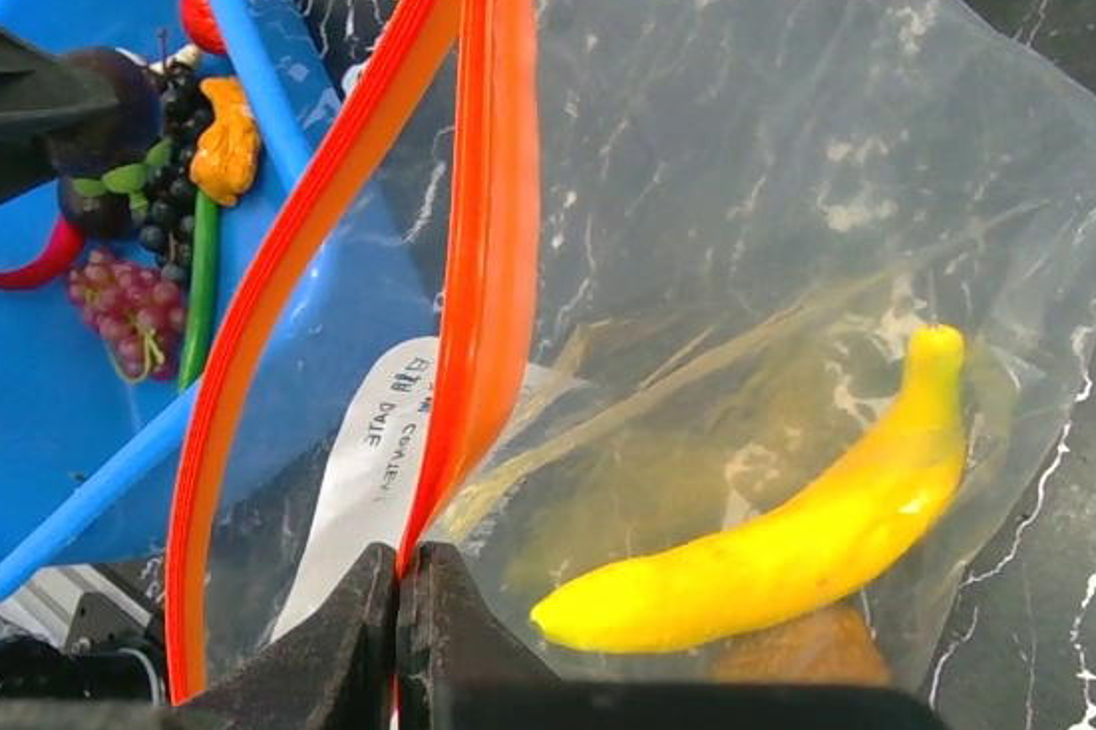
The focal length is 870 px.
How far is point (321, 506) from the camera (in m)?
0.479
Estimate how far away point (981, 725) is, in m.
0.295
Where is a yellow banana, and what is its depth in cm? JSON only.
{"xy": [750, 575], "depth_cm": 28.7}
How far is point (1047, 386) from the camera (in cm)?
29.9
